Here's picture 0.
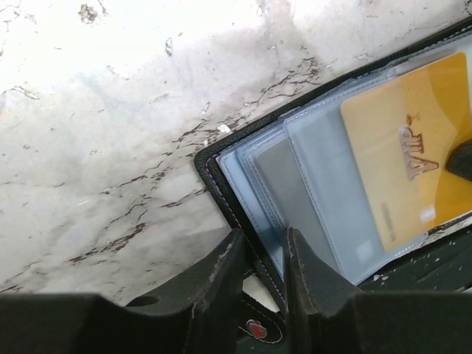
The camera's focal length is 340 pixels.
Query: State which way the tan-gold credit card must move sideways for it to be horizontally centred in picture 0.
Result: Left
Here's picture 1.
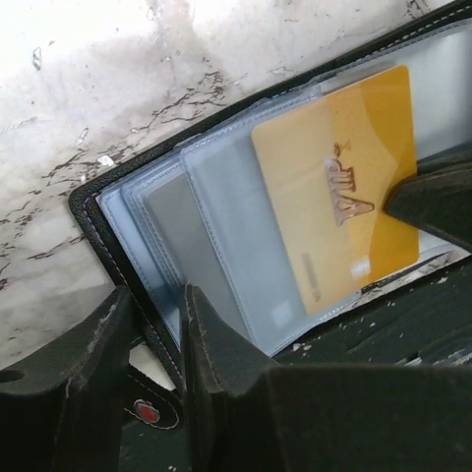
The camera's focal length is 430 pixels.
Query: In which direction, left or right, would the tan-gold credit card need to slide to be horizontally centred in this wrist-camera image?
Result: Left
